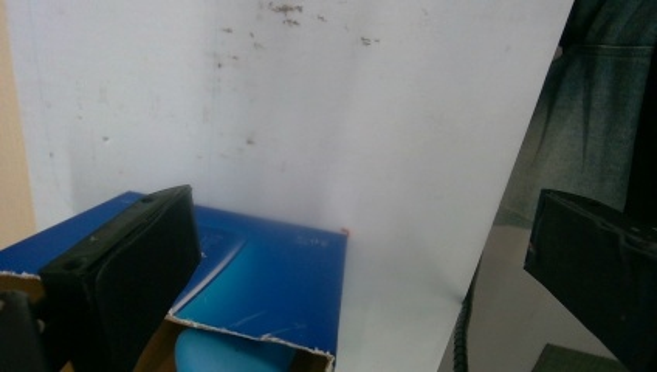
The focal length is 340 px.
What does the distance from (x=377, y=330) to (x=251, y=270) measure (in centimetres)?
20.4

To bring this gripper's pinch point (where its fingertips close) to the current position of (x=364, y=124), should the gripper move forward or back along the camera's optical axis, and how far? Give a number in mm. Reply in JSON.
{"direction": "forward", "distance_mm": 208}

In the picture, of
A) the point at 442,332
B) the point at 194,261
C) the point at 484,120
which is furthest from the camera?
the point at 442,332

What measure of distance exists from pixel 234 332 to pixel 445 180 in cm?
23.4

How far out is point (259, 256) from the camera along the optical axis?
29.3 cm

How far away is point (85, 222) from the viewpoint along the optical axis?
0.296 metres

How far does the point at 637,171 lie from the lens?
0.381 metres

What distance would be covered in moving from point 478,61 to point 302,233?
23.0 centimetres

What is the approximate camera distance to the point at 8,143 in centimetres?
36.5

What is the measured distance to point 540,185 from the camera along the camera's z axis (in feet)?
1.362

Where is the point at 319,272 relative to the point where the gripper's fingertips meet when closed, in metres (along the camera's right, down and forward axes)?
(-0.017, 0.066, 0.174)

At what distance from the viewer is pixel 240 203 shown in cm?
36.0

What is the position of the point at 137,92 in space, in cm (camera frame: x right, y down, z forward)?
(-18.9, -9.3, 33.0)

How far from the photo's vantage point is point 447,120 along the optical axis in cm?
31.3

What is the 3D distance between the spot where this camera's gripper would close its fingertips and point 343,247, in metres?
0.226

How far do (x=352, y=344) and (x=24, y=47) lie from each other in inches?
18.52

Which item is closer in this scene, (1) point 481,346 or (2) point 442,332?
(2) point 442,332

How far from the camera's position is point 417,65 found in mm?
300

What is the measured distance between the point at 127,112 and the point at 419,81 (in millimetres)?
288

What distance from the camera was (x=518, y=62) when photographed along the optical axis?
0.959ft

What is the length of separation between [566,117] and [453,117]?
20.0 cm

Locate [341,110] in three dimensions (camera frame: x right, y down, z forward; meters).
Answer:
(0.012, -0.071, 0.319)

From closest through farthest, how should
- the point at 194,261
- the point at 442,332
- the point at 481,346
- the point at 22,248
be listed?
1. the point at 194,261
2. the point at 22,248
3. the point at 442,332
4. the point at 481,346

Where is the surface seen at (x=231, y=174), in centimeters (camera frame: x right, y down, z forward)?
(-10.1, -1.2, 35.0)

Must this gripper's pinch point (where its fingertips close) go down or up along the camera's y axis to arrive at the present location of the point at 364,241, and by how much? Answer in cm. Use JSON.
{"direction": "down", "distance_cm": 5.1}

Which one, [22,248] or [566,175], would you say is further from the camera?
[566,175]
